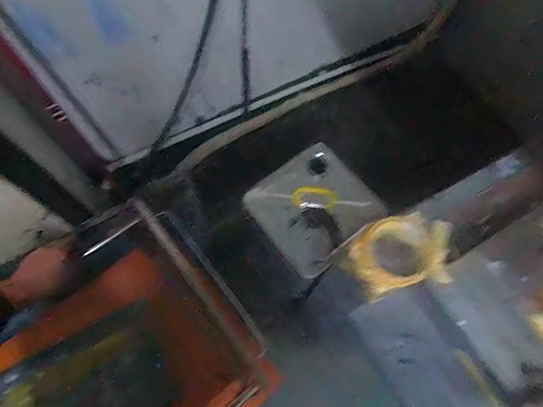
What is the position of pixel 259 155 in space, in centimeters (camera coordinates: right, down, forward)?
(-5.6, -22.1, 159.6)

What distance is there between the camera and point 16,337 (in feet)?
2.688

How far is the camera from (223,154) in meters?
1.503

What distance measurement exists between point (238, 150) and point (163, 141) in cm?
35.2

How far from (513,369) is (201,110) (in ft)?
3.772

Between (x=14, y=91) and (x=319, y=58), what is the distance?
1.032 m

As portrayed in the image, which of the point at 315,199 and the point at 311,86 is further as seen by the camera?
the point at 311,86

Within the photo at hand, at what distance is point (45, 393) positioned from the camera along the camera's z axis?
0.791 meters

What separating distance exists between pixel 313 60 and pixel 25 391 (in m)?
1.358

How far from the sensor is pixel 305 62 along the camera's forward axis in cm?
136.5

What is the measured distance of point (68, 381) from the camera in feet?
2.643

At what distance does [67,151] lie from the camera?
1.145 m

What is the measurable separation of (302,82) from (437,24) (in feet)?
1.858

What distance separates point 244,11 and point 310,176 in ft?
1.846

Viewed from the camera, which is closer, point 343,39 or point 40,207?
point 40,207

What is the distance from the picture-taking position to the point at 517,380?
40.9 cm

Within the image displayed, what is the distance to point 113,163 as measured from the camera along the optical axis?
4.391ft

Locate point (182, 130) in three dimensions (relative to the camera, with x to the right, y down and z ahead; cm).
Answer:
(-33.3, -27.4, 130.8)

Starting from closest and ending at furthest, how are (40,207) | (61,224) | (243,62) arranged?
1. (40,207)
2. (61,224)
3. (243,62)

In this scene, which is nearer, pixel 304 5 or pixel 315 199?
pixel 315 199

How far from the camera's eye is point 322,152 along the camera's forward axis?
2.591 ft

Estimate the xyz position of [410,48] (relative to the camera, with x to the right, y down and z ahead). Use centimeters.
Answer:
(56.6, -63.3, 143.5)

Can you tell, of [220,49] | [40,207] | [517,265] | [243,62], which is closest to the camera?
[517,265]
